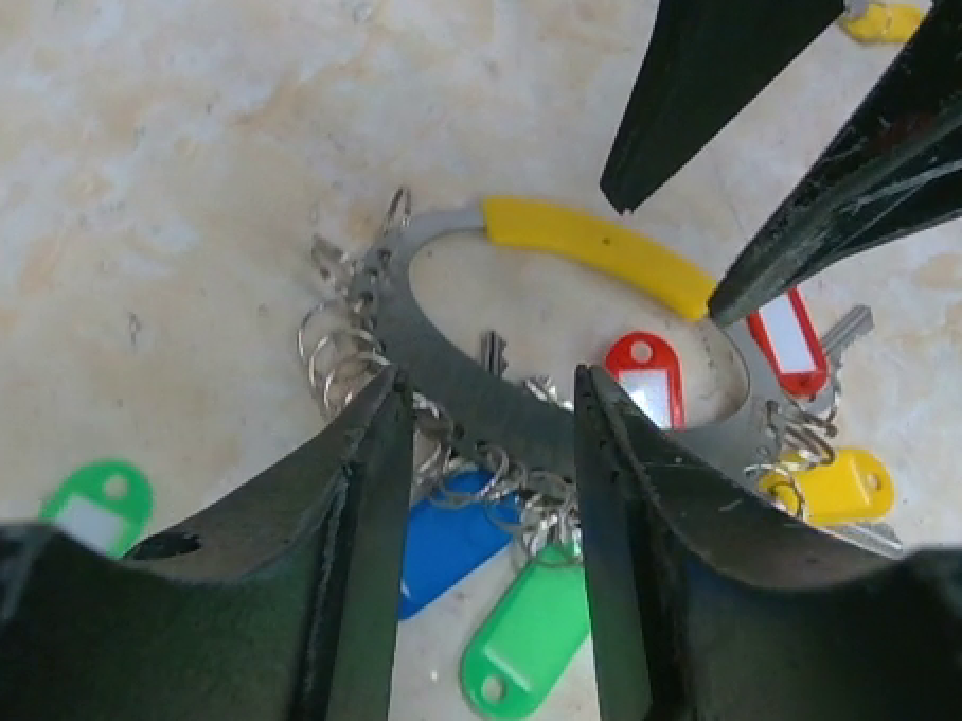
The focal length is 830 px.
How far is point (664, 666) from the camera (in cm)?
6.8
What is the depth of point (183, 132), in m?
0.25
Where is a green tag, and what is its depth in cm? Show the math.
Location: (537, 628)
Edge pixels: (494, 612), (566, 664)
Size in pixels = sqrt((566 - 494)^2 + (664 - 612)^2) = 89 px
Actual size: about 2.2 cm
Distance = focal length * actual size / size in pixels = 830 * 2.2 / 89 = 20.5 cm
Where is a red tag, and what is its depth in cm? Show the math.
Location: (640, 359)
Edge pixels: (621, 337), (684, 411)
Size in pixels = sqrt((684 - 621)^2 + (411 - 337)^2) = 97 px
Actual size: about 2.8 cm
Distance = focal length * actual size / size in pixels = 830 * 2.8 / 97 = 24.0 cm
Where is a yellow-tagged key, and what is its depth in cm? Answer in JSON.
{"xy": [848, 490], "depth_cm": 24.7}
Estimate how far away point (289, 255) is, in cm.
24.1
